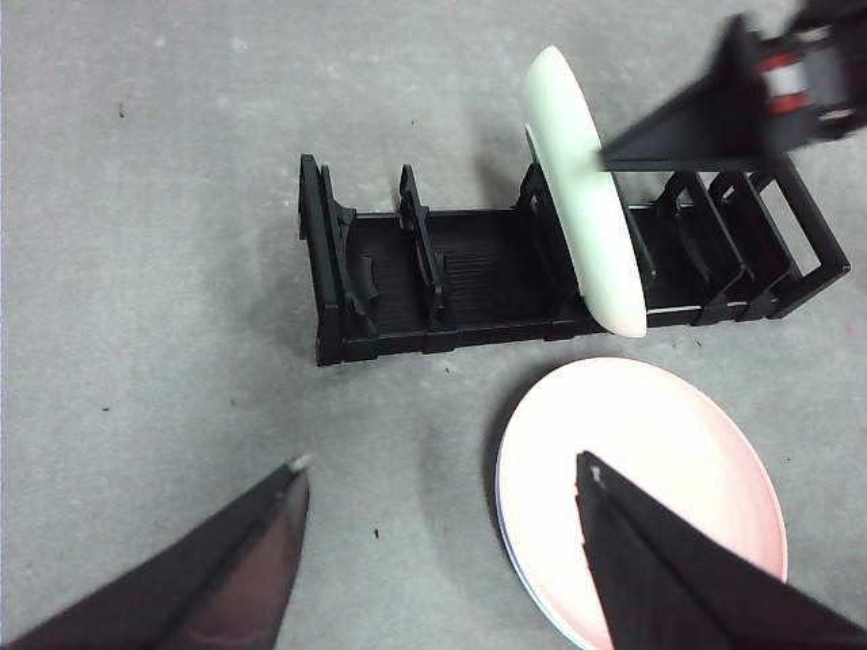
Would you mind estimating how wide the green plate at [581, 203] is? Round it.
4 cm
What's the overall length of the green plate at [581, 203]? Round it.
18 cm
